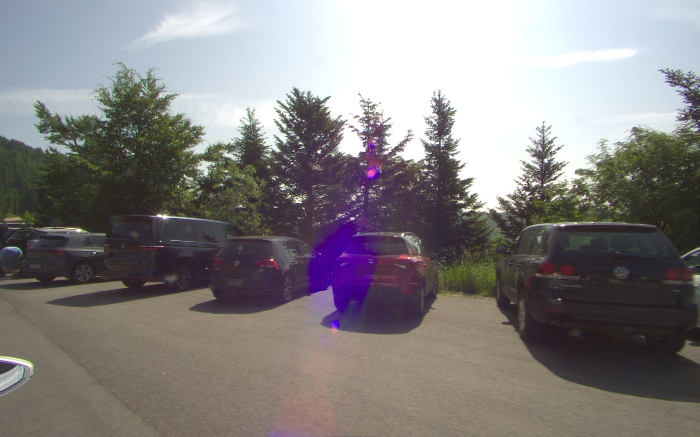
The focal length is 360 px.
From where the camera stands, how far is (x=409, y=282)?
6.17 metres

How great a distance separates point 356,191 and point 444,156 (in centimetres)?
535

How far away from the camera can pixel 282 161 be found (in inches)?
618

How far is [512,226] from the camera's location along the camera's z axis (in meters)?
17.8

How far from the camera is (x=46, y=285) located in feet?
31.7

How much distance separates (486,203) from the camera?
18308 millimetres

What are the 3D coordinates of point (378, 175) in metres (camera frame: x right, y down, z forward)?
(1.42, -2.38, 17.81)

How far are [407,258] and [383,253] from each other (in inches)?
17.4

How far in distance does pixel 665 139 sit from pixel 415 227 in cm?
1114

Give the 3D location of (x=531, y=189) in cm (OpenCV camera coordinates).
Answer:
(909, -172, 1795)

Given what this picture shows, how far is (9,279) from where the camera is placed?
1054 cm

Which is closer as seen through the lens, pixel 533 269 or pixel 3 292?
pixel 533 269

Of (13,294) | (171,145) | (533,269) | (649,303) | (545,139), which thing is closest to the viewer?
(649,303)

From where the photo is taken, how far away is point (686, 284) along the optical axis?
4198 millimetres

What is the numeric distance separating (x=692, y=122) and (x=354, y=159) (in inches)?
499

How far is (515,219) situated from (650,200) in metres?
8.70

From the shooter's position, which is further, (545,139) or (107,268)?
(545,139)

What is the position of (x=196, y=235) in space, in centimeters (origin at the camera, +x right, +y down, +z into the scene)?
(-421, 27, 976)

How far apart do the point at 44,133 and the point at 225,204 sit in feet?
46.7

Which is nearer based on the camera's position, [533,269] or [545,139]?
[533,269]

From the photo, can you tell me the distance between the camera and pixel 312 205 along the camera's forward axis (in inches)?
624

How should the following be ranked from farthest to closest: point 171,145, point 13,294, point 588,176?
point 171,145
point 588,176
point 13,294

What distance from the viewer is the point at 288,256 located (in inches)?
318
